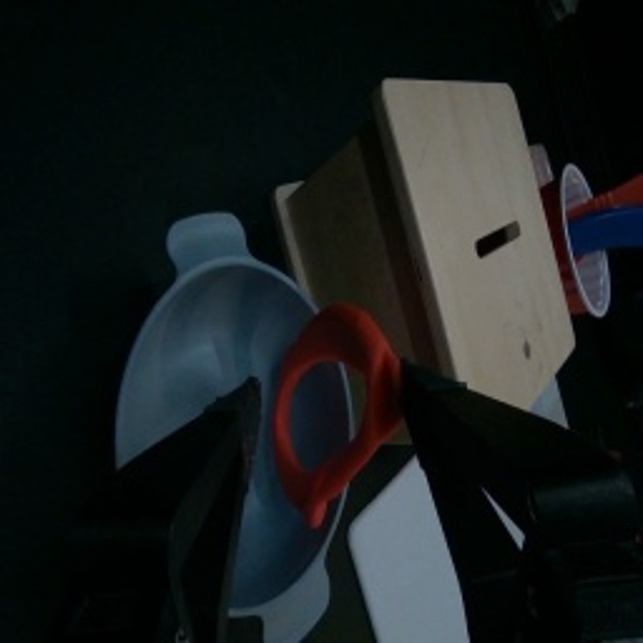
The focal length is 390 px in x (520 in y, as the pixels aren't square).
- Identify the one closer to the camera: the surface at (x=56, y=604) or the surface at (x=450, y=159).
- The surface at (x=56, y=604)
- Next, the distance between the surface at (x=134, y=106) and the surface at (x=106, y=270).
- Around 7.4 centimetres
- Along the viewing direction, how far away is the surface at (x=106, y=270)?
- Around 19.9 centimetres
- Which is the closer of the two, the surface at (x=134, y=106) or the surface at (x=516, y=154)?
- The surface at (x=134, y=106)
